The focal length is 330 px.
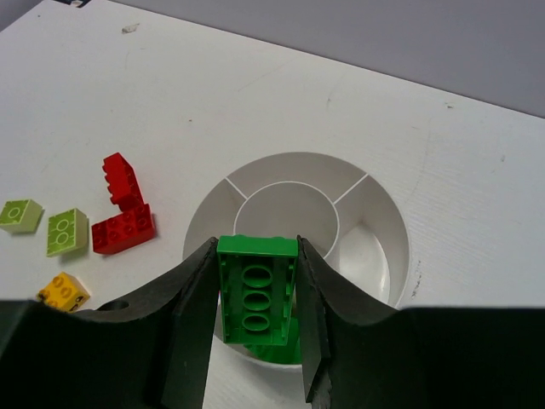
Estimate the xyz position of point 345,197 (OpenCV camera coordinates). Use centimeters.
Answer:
(4.9, -0.8, 22.7)

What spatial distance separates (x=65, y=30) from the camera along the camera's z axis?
1.934 feet

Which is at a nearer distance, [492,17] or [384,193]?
[384,193]

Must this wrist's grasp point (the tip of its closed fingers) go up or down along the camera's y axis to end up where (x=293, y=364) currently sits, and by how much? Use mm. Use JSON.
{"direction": "down", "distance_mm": 70}

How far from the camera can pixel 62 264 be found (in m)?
0.35

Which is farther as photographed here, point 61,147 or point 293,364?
point 61,147

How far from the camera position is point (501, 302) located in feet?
0.86

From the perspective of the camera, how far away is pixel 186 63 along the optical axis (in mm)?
483

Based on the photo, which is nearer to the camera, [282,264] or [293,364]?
[282,264]

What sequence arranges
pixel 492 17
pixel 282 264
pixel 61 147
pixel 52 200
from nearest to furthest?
pixel 282 264
pixel 492 17
pixel 52 200
pixel 61 147

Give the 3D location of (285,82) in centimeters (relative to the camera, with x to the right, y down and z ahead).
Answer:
(1.7, -16.4, 42.8)

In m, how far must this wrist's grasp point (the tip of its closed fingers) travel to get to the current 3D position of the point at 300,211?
0.08

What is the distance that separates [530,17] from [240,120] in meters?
0.29

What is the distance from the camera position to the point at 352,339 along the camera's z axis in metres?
0.04

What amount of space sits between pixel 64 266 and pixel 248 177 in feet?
0.77

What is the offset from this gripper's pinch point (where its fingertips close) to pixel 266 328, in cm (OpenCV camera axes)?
(0.3, 4.1, 1.3)

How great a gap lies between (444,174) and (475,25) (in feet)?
0.47

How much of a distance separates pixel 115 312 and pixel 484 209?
32.8 centimetres

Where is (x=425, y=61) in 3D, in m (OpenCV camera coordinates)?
(0.171, -0.166, 0.371)

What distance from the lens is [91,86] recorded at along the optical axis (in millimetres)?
494

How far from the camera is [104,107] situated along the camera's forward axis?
46.4 centimetres

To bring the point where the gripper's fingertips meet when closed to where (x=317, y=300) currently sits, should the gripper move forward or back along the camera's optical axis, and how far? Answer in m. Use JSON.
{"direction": "back", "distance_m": 0.068}

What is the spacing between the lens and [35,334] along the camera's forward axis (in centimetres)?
3.6

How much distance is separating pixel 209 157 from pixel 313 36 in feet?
0.69

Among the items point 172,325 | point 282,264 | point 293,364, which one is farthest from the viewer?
point 293,364

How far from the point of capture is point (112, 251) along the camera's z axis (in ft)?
1.11

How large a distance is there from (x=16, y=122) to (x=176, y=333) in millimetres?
558
